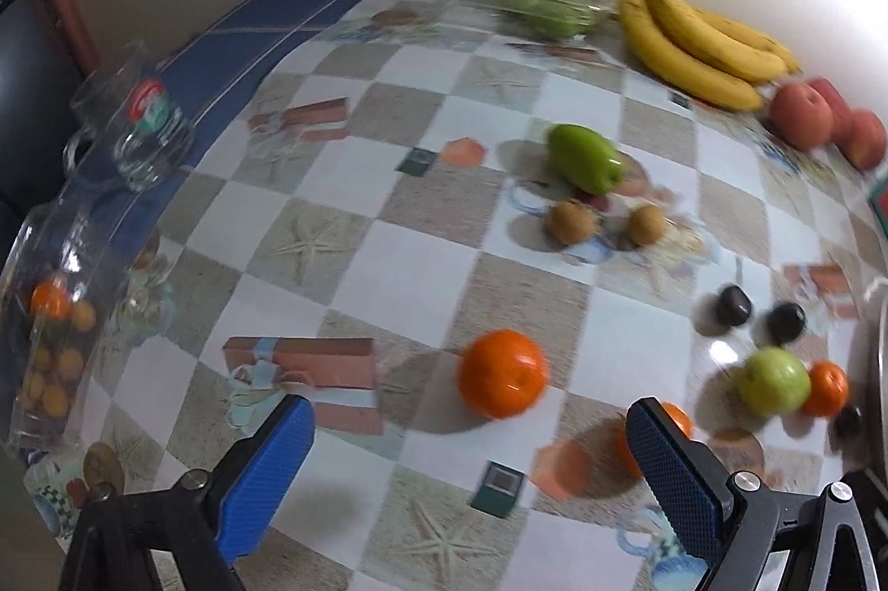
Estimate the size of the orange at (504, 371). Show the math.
True span ≈ 3.9 cm
Edge pixels: (475, 412), (528, 338)
Span in the image = √((528 − 475)² + (412 − 338)²) = 91 px
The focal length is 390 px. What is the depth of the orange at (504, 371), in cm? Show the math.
Depth = focal length × true span / span in the image = 390 × 3.9 / 91 = 16.7 cm
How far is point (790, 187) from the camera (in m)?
0.245
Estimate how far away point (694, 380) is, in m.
0.184
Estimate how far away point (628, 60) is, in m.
0.313
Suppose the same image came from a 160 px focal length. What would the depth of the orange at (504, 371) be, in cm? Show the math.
Depth = focal length × true span / span in the image = 160 × 3.9 / 91 = 6.9 cm
